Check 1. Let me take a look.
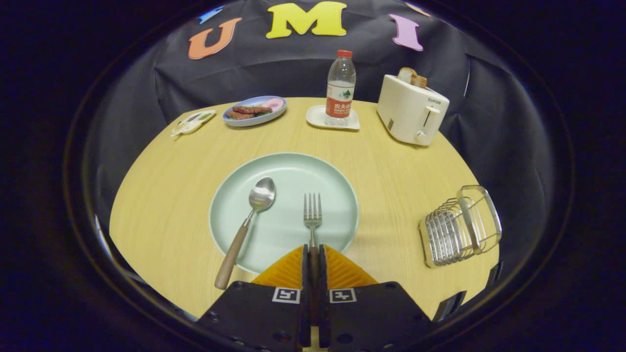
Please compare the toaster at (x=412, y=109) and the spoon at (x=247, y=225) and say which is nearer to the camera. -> The spoon
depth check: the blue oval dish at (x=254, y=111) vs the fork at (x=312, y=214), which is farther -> The blue oval dish
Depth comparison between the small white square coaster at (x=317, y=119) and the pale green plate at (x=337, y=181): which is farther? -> The small white square coaster
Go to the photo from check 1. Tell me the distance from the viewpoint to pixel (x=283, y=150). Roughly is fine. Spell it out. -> Thirty-three centimetres
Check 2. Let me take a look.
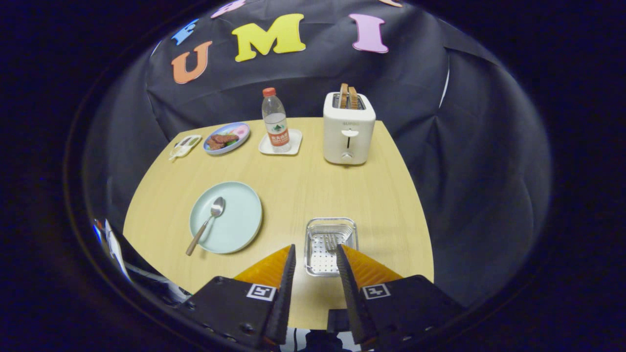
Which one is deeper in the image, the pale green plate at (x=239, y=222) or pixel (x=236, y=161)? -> Pixel (x=236, y=161)
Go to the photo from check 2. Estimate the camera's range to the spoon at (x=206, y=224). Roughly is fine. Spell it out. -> Thirty centimetres
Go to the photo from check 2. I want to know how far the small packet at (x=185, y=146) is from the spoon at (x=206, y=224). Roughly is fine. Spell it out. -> Fifty-three centimetres
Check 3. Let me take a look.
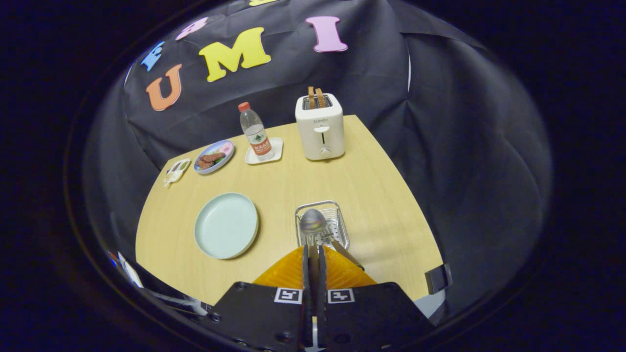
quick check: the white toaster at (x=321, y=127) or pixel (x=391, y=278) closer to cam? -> Pixel (x=391, y=278)
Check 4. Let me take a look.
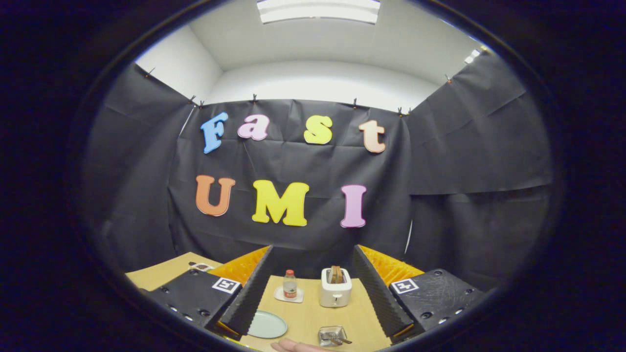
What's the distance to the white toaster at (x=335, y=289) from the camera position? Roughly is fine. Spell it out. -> Forty-six centimetres
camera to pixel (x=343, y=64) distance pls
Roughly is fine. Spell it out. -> One hundred thirty-eight centimetres
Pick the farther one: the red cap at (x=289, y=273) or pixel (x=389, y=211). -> Pixel (x=389, y=211)
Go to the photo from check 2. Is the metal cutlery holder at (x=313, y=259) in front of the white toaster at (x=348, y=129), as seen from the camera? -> Yes
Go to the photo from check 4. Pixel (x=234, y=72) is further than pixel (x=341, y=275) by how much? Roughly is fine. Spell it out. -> Eighty-eight centimetres
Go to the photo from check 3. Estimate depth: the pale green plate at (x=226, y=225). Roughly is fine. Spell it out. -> Thirty-five centimetres
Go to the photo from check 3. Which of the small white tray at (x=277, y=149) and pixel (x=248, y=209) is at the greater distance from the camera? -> The small white tray at (x=277, y=149)
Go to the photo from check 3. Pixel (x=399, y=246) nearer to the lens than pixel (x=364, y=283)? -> No
